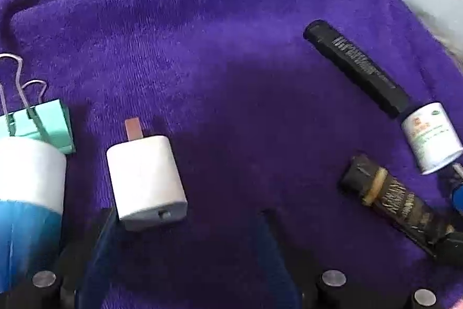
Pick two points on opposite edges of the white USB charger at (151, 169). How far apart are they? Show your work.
Actual size: about 2.5 cm
Endpoints: (111, 180), (175, 164)
Apparent size = sqrt((175 - 111)^2 + (180 - 164)^2) = 66 px
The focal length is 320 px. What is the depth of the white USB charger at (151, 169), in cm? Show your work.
Distance from the camera = focal length * actual size / apparent size = 320 * 2.5 / 66 = 12.1 cm
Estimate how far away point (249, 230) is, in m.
0.14
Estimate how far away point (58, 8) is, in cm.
15.6
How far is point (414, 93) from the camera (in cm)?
17.7
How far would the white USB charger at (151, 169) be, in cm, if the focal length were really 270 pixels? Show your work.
Distance from the camera = focal length * actual size / apparent size = 270 * 2.5 / 66 = 10.2 cm
